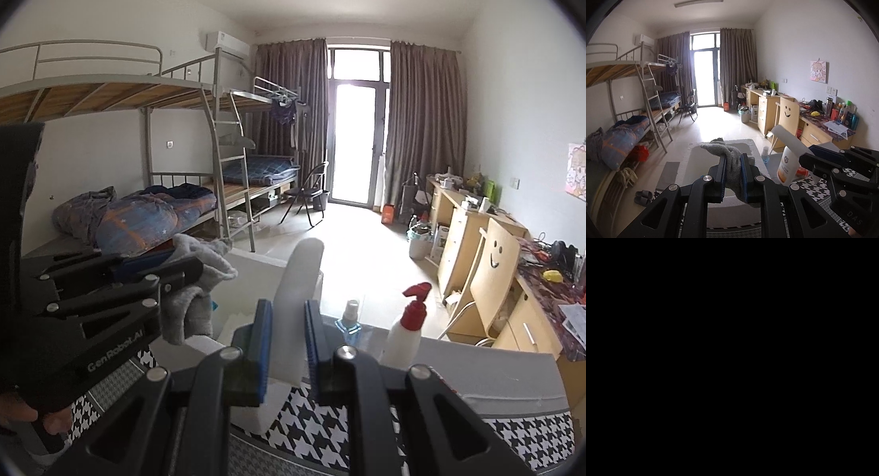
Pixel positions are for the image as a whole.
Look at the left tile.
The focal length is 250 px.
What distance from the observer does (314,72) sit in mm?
3045

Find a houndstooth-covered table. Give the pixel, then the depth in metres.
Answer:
[318,419], 0.256 metres

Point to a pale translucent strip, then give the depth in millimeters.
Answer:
(301, 287), 136 millimeters

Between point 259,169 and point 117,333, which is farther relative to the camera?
point 259,169

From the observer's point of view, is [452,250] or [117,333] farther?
[452,250]

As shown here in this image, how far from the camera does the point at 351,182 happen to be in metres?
3.664

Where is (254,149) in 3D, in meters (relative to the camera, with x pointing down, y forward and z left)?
(-1.461, 3.824, 0.635)

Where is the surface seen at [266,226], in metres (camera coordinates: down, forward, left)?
(-0.128, 2.836, 0.317)

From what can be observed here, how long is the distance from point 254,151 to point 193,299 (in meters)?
4.006

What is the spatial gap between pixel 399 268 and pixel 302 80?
3004 millimetres

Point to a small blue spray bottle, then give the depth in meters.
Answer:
(352, 321), 0.307 meters

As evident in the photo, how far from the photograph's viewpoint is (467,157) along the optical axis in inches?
101.23

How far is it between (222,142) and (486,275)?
2045 mm

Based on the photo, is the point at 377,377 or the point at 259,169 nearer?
the point at 377,377

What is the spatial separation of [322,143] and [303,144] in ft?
0.907

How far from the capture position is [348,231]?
2.825m

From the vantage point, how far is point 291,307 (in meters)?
0.123

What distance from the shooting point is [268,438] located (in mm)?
224

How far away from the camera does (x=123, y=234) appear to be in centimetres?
103.0

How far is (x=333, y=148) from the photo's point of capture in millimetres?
3535
